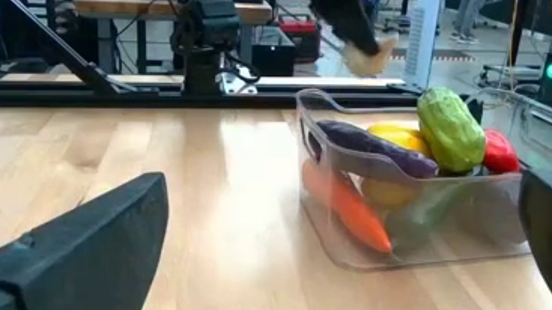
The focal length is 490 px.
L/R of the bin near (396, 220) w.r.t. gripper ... Right
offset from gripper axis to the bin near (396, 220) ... 7.6 cm to the right; 15.9 cm down
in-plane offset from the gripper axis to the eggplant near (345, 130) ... 4.1 cm to the right; 11.3 cm down
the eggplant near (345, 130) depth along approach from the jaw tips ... 32.5 cm
